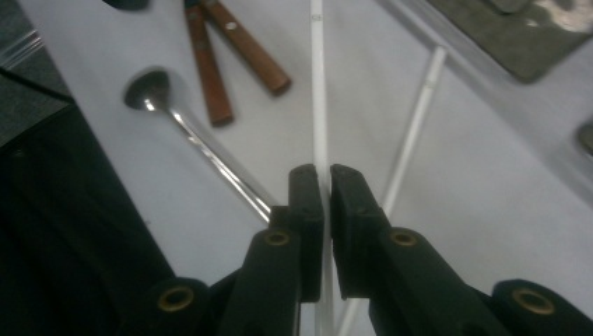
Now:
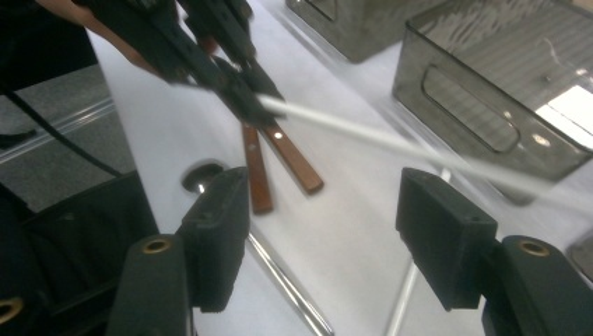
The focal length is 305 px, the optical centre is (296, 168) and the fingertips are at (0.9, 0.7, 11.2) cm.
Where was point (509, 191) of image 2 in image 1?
[516, 67]
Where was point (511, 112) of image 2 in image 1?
out of view
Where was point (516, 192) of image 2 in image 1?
[524, 68]
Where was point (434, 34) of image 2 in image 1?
out of view
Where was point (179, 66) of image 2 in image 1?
out of view
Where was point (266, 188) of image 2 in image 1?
[223, 94]
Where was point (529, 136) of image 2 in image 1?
out of view
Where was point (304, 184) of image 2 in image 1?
[267, 83]
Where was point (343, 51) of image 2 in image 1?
out of view
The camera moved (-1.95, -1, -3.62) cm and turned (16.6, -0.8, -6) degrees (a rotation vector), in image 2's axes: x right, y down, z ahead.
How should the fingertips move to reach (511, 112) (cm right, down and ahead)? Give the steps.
Match in image 1: out of view, so can't triangulate
Depth by eye ≈ 19.2 cm
Right of the camera ≈ 13.7 cm
Down from the camera ≈ -3.5 cm
From the fingertips = (right, down, depth) - fingertips = (13.7, -3.5, 19.2) - (0.9, 0.7, 11.2) = (12.8, -4.2, 8.0) cm
Between the fingers? no
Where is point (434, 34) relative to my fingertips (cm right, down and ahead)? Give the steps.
Match in image 1: out of view, so can't triangulate
Depth by eye ≈ 26.6 cm
Right of the camera ≈ 12.2 cm
Down from the camera ≈ -11.8 cm
From the fingertips = (right, down, depth) - fingertips = (12.2, -11.8, 26.6) - (0.9, 0.7, 11.2) = (11.3, -12.5, 15.4) cm
Between the fingers? no
